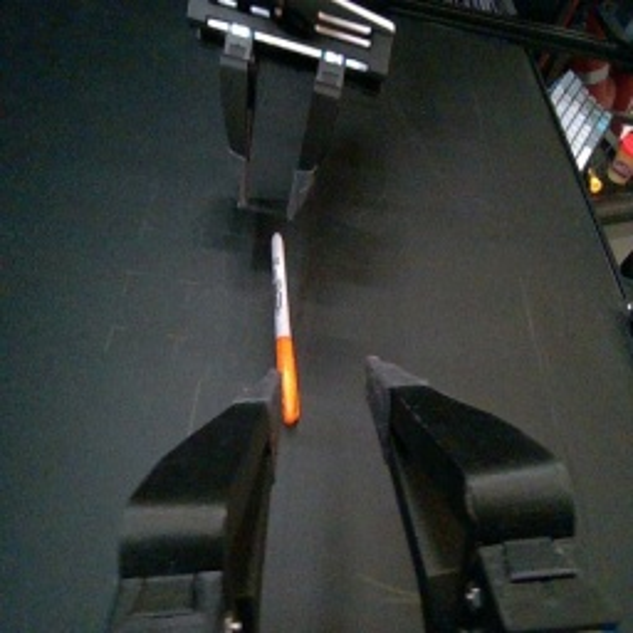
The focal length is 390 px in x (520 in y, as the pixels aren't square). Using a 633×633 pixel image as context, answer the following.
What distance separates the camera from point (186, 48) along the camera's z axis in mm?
451

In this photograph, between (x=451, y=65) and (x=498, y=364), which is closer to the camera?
(x=498, y=364)

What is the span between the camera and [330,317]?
0.32 metres

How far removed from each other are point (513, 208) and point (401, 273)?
0.494 feet

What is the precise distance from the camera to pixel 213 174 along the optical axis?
0.37 meters

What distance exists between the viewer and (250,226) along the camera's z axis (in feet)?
1.14

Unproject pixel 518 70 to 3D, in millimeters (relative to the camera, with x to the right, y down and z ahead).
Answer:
(278, -259, 527)

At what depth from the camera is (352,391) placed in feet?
0.96

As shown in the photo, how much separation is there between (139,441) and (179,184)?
0.19 meters

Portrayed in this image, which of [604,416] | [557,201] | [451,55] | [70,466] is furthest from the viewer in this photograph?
[451,55]

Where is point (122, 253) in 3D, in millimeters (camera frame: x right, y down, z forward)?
(-160, -42, 319)

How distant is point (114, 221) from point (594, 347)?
1.401 ft

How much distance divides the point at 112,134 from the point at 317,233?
21.7 cm

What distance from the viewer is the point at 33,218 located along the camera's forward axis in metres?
0.32

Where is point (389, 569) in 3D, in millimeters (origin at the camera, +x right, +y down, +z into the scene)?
(47, 119, 245)

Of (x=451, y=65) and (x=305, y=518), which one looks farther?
(x=451, y=65)

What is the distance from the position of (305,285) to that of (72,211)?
207 mm

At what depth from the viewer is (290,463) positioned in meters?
0.27

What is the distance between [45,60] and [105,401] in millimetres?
325

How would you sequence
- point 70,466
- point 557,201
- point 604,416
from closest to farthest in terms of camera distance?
1. point 70,466
2. point 604,416
3. point 557,201

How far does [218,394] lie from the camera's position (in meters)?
0.28

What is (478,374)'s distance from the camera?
31.1 cm

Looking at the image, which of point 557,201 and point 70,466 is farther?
point 557,201
